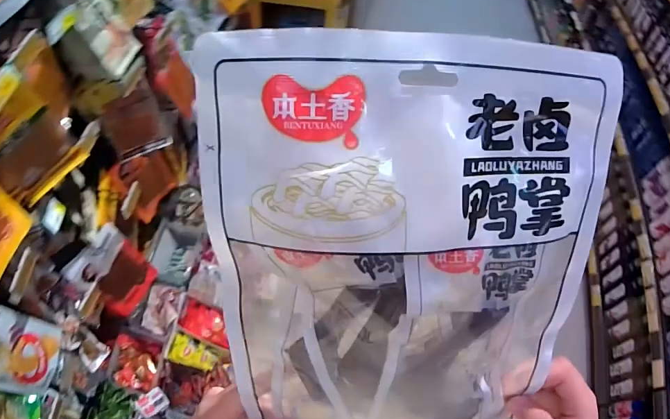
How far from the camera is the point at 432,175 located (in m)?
0.174

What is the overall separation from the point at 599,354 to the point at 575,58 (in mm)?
1591

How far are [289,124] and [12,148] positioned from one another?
67.3 centimetres

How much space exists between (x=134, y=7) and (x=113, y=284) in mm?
704

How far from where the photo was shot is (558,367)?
0.767 feet

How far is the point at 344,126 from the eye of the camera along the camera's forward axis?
0.550ft

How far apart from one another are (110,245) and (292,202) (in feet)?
3.118

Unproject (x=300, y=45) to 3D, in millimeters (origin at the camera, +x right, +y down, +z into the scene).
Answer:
(-15, -64, 159)

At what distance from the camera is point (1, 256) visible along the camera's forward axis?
1.913 feet

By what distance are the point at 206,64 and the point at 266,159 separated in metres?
0.048

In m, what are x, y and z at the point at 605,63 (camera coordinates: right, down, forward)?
(0.127, -0.067, 0.162)

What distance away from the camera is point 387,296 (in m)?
0.204

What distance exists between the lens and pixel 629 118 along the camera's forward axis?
1.386 metres

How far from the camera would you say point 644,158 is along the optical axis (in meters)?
1.274

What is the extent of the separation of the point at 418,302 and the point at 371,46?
0.114 meters

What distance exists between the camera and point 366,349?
0.703ft

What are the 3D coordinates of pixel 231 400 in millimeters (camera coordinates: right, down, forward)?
(-66, 121, 244)

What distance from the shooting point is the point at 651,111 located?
1.260 metres
